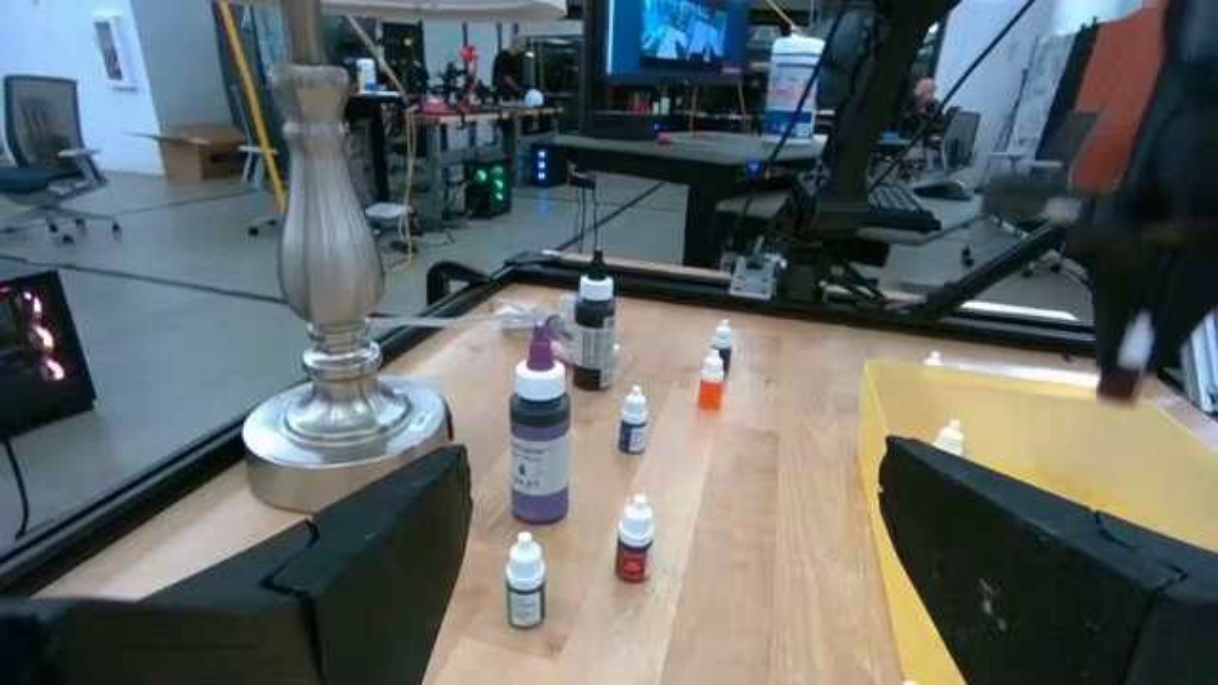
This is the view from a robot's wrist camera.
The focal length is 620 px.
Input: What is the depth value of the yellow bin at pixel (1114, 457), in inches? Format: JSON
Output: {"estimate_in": 16.0}
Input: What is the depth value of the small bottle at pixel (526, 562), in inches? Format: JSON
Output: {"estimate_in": 11.1}
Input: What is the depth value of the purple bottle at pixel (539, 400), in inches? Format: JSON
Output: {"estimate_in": 13.0}
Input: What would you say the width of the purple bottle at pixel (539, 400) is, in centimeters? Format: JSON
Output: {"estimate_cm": 3.2}
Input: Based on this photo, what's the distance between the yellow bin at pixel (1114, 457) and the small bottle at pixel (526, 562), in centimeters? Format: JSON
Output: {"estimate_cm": 39.5}
